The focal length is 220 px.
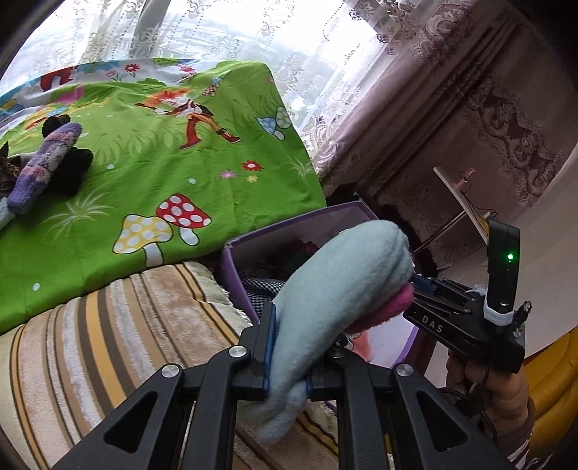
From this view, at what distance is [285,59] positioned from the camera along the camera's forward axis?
0.614m

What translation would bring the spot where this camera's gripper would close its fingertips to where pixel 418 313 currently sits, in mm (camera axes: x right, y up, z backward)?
(103, -15, -15)

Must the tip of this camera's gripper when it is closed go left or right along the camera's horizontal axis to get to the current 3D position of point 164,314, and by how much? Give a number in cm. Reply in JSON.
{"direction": "left", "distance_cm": 7.9}

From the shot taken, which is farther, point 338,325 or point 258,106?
point 258,106

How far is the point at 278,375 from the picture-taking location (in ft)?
0.230

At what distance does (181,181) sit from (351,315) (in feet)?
0.847

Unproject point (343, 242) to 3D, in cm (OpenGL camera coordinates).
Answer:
(2.3, 0.3, -8.6)

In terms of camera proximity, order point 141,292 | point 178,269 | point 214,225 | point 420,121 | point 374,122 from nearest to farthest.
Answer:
point 141,292 < point 178,269 < point 214,225 < point 374,122 < point 420,121

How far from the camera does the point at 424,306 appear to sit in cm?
14.4

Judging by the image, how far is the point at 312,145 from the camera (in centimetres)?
118.5

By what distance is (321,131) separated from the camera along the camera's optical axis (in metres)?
1.110

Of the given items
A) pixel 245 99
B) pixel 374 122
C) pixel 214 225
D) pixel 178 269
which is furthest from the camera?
pixel 374 122

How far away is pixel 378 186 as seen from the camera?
5.277 feet

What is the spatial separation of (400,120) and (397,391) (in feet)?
4.765

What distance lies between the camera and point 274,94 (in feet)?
1.211

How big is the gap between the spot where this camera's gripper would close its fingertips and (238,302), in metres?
0.093

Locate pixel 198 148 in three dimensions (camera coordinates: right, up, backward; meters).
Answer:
(-0.132, 0.155, -0.297)

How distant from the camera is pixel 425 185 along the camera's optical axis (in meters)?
1.472

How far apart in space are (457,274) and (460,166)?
0.815 metres

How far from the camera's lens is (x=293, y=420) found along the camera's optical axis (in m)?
0.071

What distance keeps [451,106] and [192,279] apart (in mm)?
1731

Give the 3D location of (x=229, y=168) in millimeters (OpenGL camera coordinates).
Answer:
(-81, 119, -305)

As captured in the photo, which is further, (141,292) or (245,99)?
(245,99)

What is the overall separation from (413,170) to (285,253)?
1.580 m

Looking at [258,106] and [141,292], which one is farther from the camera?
[258,106]

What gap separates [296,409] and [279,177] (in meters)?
0.323

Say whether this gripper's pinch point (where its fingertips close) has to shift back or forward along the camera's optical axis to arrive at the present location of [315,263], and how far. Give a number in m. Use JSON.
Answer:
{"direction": "back", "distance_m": 0.039}
